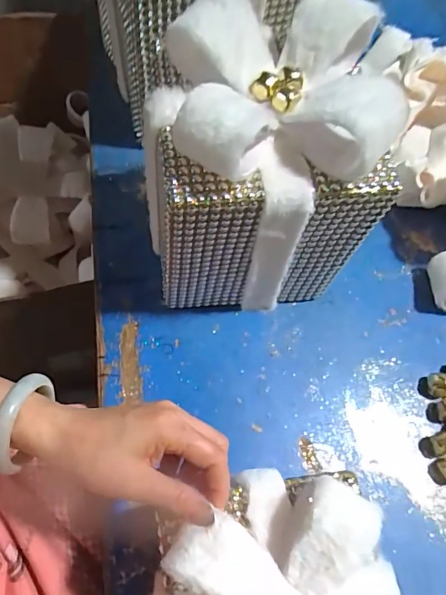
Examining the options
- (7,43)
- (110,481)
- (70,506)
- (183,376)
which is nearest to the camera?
(110,481)

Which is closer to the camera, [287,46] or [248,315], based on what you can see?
[287,46]

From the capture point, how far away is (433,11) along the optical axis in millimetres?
1025

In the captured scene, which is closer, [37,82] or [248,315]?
[248,315]

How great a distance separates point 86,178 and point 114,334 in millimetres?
605

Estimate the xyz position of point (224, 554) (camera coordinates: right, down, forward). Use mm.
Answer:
(1, 161, 264)

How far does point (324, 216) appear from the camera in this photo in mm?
427

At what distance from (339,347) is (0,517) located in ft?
1.383

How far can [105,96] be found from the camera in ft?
3.857

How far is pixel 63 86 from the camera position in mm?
1168

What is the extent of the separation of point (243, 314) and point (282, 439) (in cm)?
16.0

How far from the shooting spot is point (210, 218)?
0.394m

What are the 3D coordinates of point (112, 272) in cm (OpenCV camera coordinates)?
(-14.5, -3.2, 56.5)

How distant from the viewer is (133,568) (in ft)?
1.342

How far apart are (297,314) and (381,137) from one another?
257mm

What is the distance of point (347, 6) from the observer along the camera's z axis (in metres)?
0.421

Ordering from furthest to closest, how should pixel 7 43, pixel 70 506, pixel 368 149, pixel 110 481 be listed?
pixel 7 43 → pixel 70 506 → pixel 368 149 → pixel 110 481

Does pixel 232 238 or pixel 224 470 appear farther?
pixel 232 238

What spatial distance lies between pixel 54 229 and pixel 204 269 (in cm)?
72.0

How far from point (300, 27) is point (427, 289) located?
1.208 ft

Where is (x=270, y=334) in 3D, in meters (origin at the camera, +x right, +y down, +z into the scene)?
(0.058, 0.047, 0.554)

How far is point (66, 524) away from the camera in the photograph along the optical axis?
0.417m

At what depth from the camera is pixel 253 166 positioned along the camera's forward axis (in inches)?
15.43
